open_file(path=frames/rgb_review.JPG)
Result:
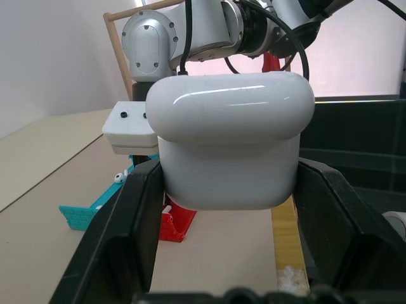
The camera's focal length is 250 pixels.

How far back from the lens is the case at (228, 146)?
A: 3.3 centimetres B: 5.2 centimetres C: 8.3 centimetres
C
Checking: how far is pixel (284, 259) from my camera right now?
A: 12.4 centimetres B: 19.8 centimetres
B
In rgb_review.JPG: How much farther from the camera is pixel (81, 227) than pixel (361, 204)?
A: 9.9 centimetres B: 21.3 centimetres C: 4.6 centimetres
B
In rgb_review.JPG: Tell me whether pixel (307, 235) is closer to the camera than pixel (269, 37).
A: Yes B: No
A
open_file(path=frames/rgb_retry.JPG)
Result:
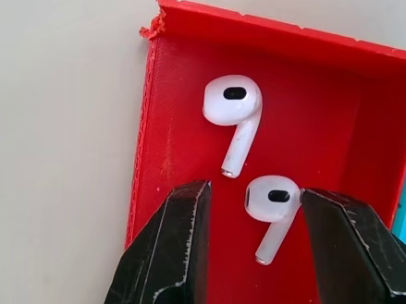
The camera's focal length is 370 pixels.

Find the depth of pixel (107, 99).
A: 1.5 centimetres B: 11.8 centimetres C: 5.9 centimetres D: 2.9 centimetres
B
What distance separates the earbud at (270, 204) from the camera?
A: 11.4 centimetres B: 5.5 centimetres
A
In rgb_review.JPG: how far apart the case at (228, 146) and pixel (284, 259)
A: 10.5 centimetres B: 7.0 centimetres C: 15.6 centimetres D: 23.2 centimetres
C
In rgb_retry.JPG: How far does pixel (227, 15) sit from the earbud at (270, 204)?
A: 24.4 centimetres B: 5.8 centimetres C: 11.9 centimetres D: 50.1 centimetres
B
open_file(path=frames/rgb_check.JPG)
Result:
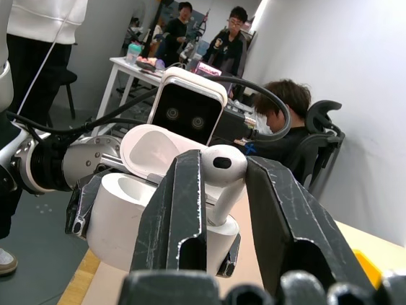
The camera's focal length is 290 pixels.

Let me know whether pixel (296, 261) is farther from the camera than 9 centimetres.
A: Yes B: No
B
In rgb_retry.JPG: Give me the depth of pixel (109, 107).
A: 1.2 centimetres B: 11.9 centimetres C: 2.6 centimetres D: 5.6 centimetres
B
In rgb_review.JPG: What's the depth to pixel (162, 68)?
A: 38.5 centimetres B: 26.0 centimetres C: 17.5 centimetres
B
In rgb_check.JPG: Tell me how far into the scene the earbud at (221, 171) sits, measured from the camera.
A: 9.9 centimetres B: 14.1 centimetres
A
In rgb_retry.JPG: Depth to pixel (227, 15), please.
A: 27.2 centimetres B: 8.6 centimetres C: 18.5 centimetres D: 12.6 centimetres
B
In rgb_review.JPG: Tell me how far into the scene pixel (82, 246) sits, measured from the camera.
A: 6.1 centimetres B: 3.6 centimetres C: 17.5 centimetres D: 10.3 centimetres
A
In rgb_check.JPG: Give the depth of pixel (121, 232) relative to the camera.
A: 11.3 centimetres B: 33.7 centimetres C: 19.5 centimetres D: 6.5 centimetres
A
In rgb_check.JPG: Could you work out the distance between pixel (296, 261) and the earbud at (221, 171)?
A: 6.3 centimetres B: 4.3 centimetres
B
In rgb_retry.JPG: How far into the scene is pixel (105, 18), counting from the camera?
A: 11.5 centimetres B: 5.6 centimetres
A
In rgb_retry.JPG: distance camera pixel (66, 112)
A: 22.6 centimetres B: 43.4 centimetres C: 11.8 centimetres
C
